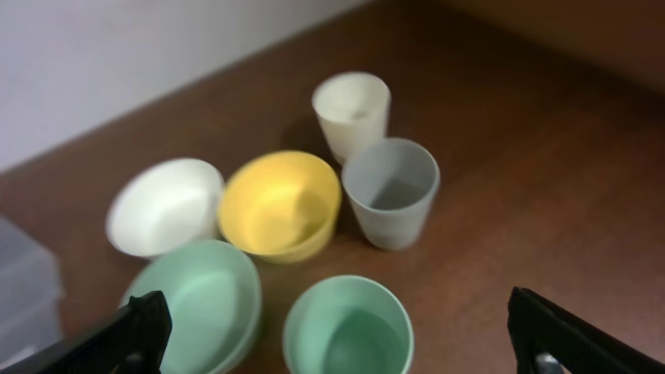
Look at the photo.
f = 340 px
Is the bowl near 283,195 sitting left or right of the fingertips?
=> Left.
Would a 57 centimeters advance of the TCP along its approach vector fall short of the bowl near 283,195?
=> Nope.
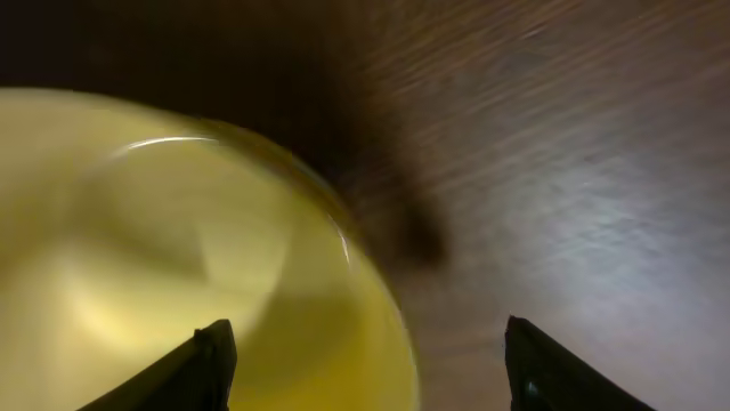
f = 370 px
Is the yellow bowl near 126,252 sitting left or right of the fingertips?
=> Left.
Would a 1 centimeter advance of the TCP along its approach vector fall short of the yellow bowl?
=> Yep.
